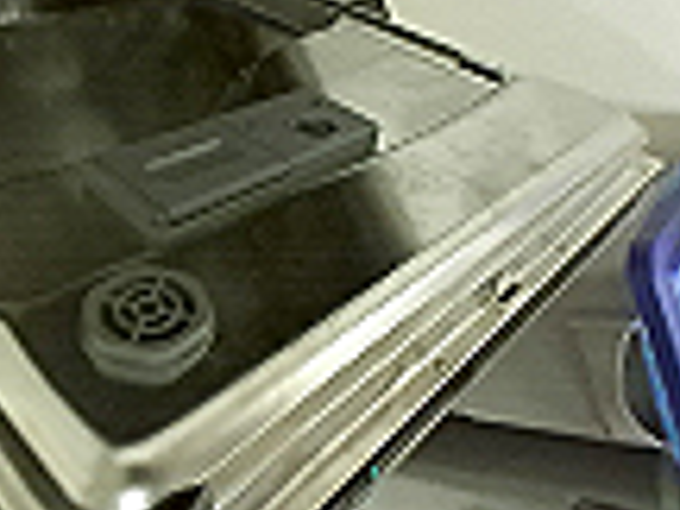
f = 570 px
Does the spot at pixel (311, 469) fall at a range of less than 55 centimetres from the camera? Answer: Yes
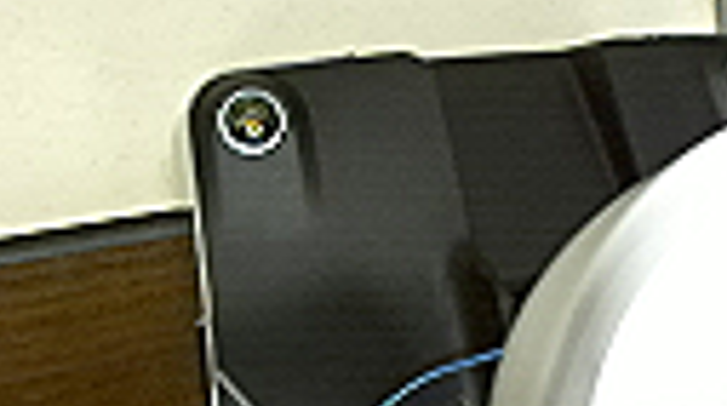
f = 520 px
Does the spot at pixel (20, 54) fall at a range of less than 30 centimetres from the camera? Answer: No
